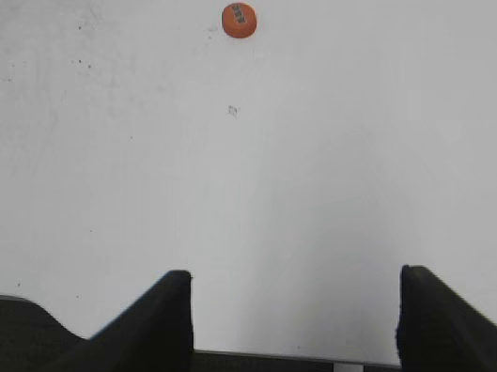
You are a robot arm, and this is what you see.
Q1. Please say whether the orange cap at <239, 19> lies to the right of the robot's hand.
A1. No.

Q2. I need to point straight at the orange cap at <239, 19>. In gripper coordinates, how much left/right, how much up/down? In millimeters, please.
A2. left: 43 / up: 57

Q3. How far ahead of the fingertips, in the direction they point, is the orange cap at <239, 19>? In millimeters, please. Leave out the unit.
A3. 318

